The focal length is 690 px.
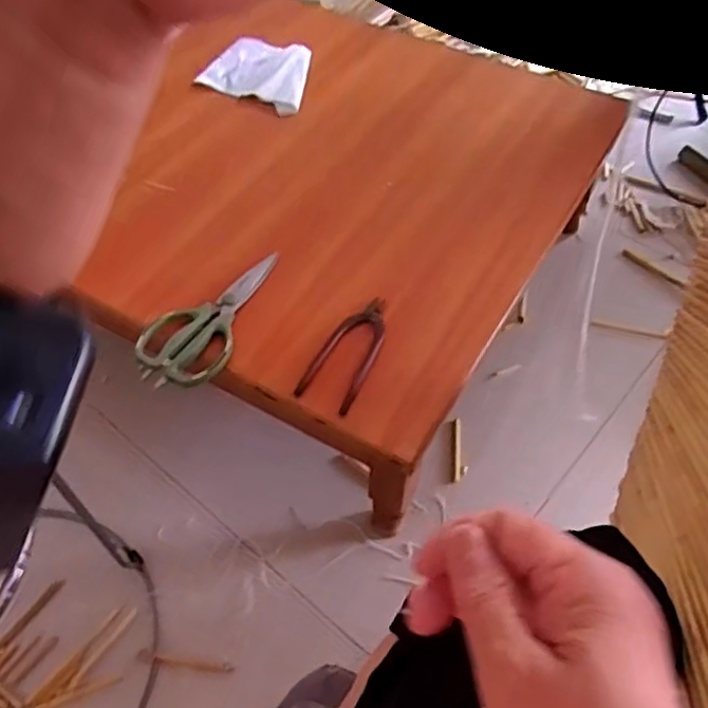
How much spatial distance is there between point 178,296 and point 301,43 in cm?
51.2

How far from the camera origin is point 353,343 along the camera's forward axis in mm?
718

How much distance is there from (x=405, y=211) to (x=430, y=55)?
0.348 m

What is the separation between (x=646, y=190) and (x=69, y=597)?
3.579 feet

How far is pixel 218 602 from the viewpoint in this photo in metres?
0.785

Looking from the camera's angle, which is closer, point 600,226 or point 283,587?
point 283,587

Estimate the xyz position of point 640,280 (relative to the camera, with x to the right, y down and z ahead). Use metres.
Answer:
(0.449, -0.115, 1.079)

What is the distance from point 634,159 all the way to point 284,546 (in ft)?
2.977

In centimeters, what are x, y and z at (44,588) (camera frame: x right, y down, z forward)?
(-35.7, 27.0, 79.7)

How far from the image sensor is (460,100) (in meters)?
0.994

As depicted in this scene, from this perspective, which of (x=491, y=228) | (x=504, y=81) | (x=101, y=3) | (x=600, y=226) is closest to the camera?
(x=101, y=3)

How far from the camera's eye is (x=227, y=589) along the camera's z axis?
0.794 metres

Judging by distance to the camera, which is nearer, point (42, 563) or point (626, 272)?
point (42, 563)

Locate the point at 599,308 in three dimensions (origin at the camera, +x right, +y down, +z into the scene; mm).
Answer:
(376, -70, 1056)

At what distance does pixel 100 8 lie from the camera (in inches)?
4.06

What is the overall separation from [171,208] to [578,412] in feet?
1.964

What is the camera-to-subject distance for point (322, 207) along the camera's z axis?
86.6 cm

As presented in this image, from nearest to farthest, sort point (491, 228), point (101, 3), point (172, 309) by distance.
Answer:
1. point (101, 3)
2. point (172, 309)
3. point (491, 228)

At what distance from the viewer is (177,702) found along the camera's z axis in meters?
0.723

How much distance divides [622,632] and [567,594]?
0.019 meters

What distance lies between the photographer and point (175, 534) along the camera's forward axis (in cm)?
83.3

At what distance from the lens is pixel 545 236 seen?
0.826 metres

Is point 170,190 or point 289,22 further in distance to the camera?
point 289,22
